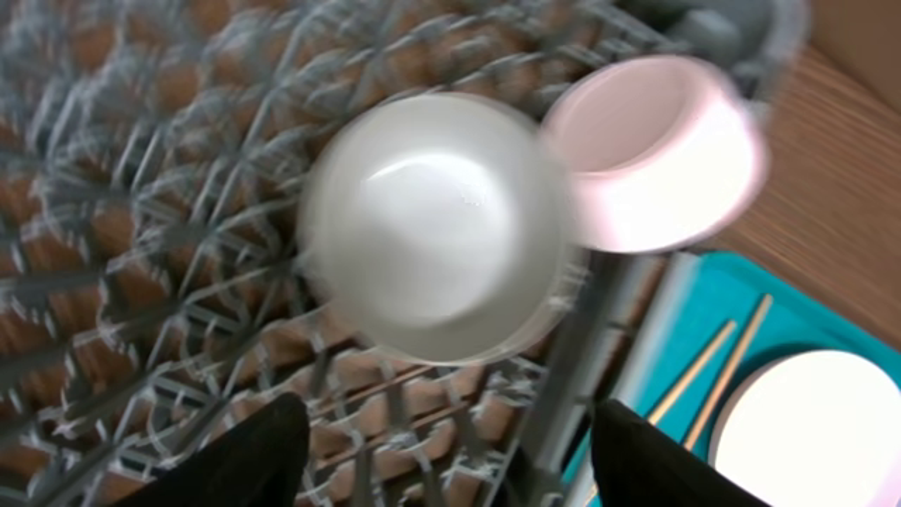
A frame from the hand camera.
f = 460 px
<question>gripper pushed 440 mm where it points... still short of the chopstick seen at [765, 303]? True or false?</question>
<answer>False.</answer>
<question>Where's the chopstick seen at [765, 303] relative to the claw, left or right?</question>
<answer>Right.</answer>
